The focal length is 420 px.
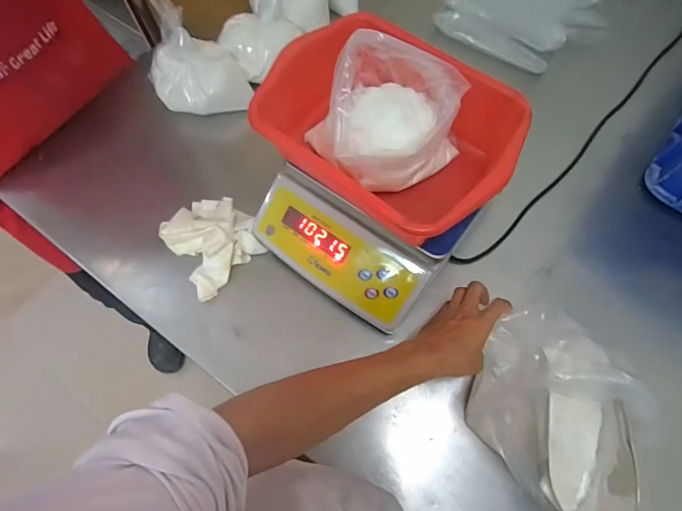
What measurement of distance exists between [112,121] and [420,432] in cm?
72.1

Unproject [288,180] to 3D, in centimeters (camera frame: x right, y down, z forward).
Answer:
(-7.2, -10.3, 57.2)

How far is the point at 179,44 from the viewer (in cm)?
66.6

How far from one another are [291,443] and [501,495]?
0.977ft

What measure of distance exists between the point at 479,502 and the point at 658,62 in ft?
2.638

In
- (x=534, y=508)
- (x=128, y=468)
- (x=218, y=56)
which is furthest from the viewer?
(x=218, y=56)

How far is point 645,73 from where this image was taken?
0.748 metres

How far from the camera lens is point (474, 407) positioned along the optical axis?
0.530m

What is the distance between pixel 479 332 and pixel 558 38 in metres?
0.557

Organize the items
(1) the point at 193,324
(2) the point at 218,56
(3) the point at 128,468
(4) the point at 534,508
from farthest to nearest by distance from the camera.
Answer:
(2) the point at 218,56, (1) the point at 193,324, (4) the point at 534,508, (3) the point at 128,468

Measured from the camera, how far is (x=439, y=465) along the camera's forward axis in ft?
1.691

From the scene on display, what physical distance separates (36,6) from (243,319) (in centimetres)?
54.3

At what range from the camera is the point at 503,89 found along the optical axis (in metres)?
0.487

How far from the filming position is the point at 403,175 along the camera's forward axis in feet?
1.647

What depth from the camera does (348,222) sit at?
545 millimetres

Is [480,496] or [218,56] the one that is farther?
[218,56]

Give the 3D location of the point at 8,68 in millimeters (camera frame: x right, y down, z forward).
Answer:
(-484, -272, 607)

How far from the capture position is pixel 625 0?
809mm

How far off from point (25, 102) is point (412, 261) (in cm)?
65.3

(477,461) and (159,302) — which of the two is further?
(159,302)

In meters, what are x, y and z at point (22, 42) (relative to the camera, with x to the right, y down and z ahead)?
(-0.462, -0.309, 0.606)

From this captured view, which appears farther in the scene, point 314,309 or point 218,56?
point 218,56

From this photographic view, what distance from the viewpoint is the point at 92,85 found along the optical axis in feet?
2.510
